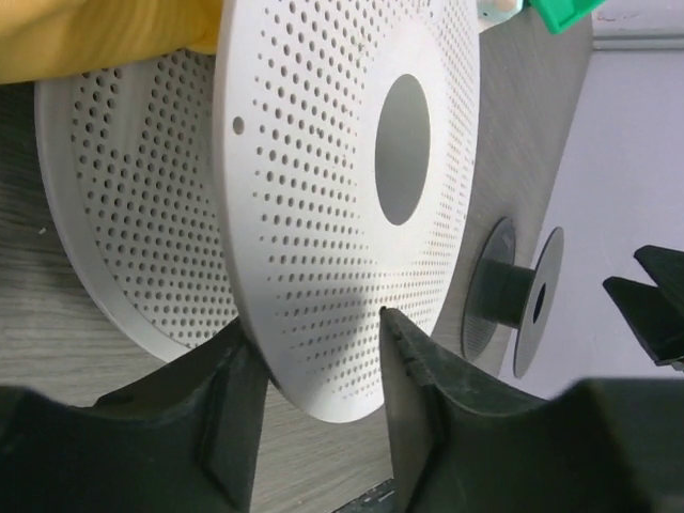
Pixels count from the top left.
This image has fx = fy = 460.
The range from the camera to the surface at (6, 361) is 14.2cm.
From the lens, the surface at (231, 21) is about 8.5cm away.
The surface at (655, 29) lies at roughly 80.0cm from the camera.
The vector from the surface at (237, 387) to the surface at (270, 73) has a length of 6.5cm.
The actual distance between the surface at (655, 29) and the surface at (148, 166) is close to 95.5cm.
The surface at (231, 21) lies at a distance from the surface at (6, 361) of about 12.8cm.
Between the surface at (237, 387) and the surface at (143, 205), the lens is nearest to the surface at (237, 387).
